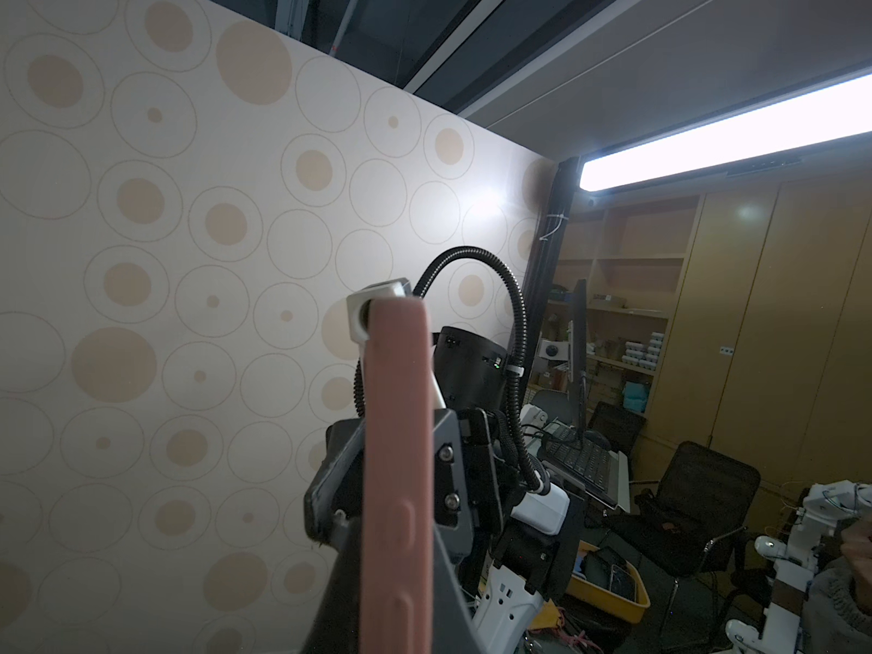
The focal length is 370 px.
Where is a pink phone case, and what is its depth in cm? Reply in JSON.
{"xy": [398, 362], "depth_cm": 6.6}
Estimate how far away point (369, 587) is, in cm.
6.0
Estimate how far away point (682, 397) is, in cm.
291.6
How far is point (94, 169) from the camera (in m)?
0.49
